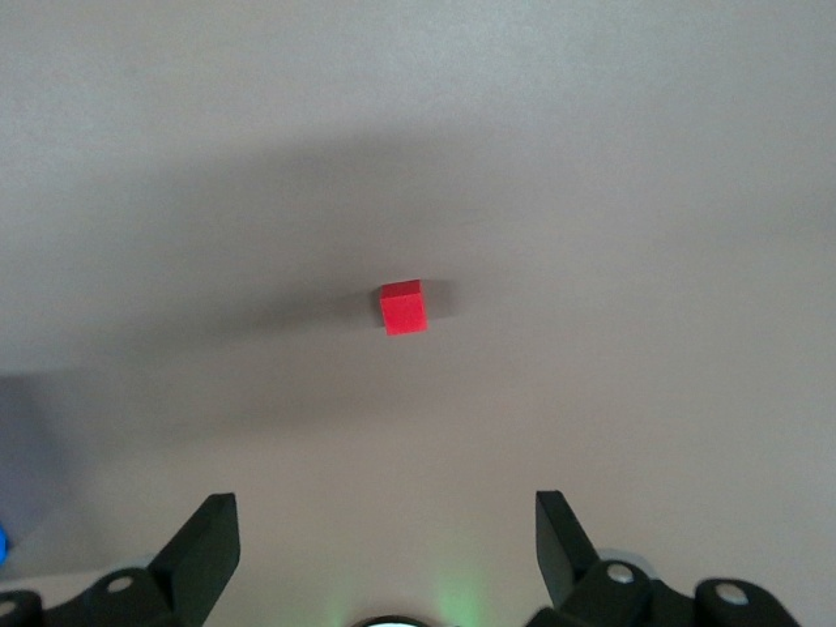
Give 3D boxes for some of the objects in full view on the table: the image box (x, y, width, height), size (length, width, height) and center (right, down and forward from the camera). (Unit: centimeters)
1. red cube: [380, 280, 48, 56], [3.7, 3.6, 3.4], [-1.2, -0.7, 44.6] cm

